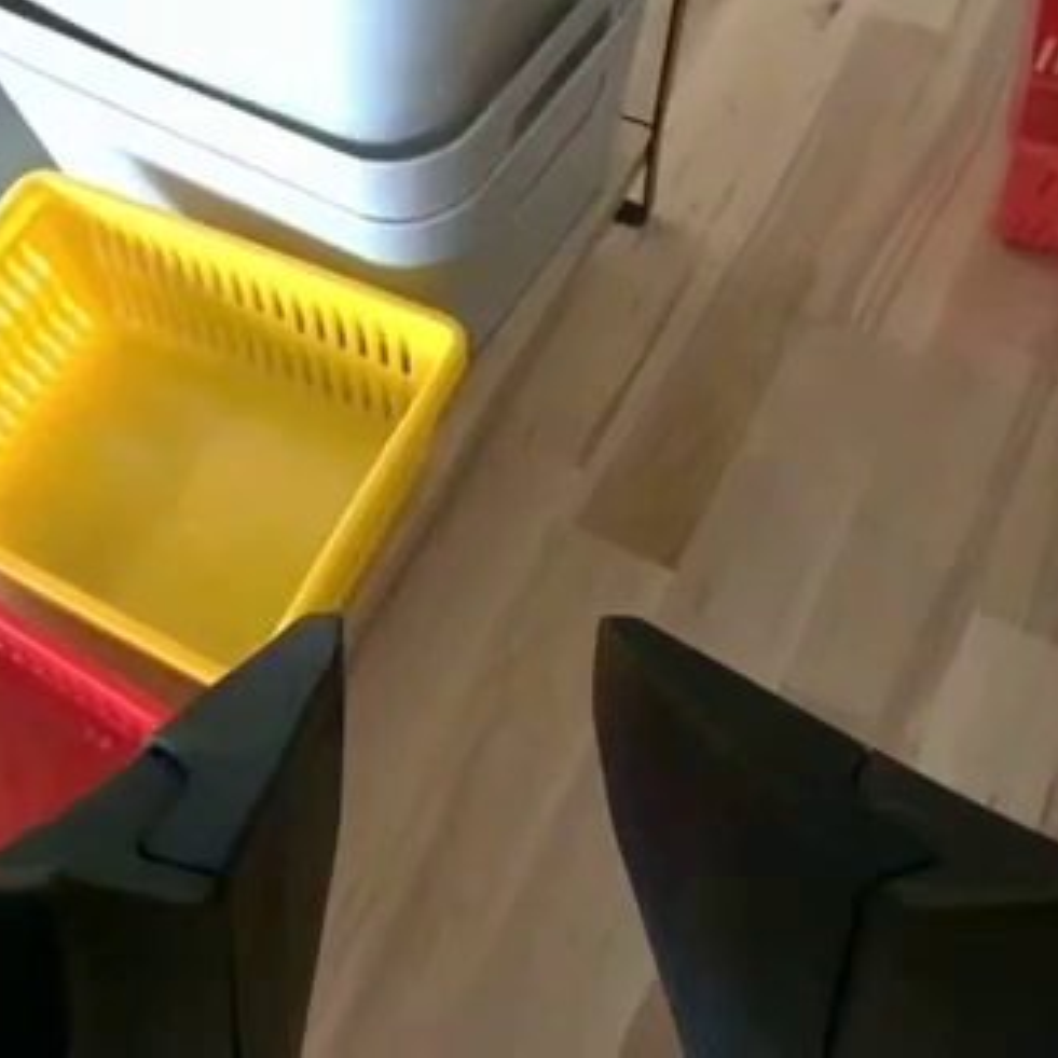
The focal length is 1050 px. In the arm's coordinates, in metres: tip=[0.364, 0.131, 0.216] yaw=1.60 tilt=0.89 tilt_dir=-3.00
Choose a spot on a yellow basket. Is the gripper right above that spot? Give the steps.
Yellow basket: at (137, 409)
Going straight down, the gripper lands at: (532, 946)
Error right in the image ≈ -0.138 m
Error up in the image ≈ 0.189 m
Image right, in the arm's axes = (cos(yaw), sin(yaw)) = (cos(1.60), sin(1.60)) = (-0.029, 1.000)
Image up, in the arm's axes = (-sin(yaw), cos(yaw)) = (-1.000, -0.029)
Move = error right * image right + error up * image up = -0.138 * (-0.029, 1.000) + 0.189 * (-1.000, -0.029) = (-0.185, -0.143) m
Goal = tip + move = (0.364, 0.131) + (-0.185, -0.143) = (0.179, -0.012) m
Distance to move = sqrt((-0.185)^2 + (-0.143)^2) = 0.234 m
Lined up (within 0.02 m)? 0.234 >= 0.02, so no
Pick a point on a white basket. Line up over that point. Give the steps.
White basket: at (344, 8)
Going straight down, the gripper lands at: (532, 946)
Error right in the image ≈ -0.030 m
Error up in the image ≈ 0.184 m
Image right, in the arm's axes = (cos(yaw), sin(yaw)) = (cos(1.60), sin(1.60)) = (-0.029, 1.000)
Image up, in the arm's axes = (-sin(yaw), cos(yaw)) = (-1.000, -0.029)
Move = error right * image right + error up * image up = -0.030 * (-0.029, 1.000) + 0.184 * (-1.000, -0.029) = (-0.183, -0.035) m
Goal = tip + move = (0.364, 0.131) + (-0.183, -0.035) = (0.181, 0.096) m
Distance to move = sqrt((-0.183)^2 + (-0.035)^2) = 0.186 m
Lined up before the move (within 0.02 m)? 0.186 >= 0.02, so no
